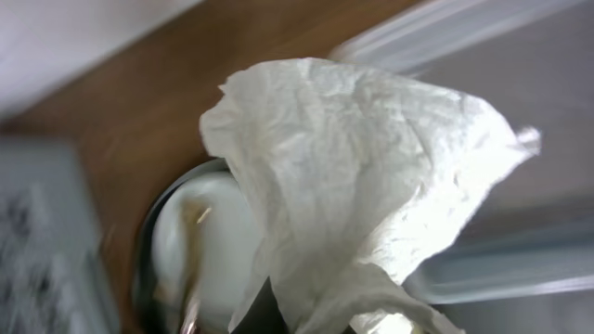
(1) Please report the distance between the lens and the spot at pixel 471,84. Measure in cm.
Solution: 26.5cm
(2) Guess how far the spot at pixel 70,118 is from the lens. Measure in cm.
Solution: 44.6cm
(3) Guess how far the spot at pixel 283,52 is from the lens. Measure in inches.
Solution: 12.7in
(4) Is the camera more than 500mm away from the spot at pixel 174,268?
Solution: No
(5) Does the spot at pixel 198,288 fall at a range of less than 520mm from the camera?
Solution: Yes
